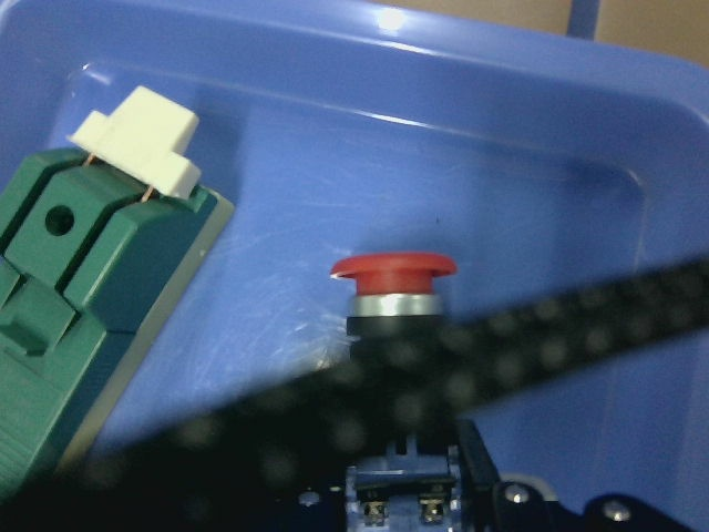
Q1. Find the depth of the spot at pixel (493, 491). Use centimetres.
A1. 10.6

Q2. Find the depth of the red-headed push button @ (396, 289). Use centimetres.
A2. 14.7

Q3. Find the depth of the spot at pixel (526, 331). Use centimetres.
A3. 16.3

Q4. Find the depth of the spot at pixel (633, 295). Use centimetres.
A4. 16.1

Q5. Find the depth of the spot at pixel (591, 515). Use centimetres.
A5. 10.3

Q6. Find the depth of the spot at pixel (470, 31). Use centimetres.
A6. 15.5

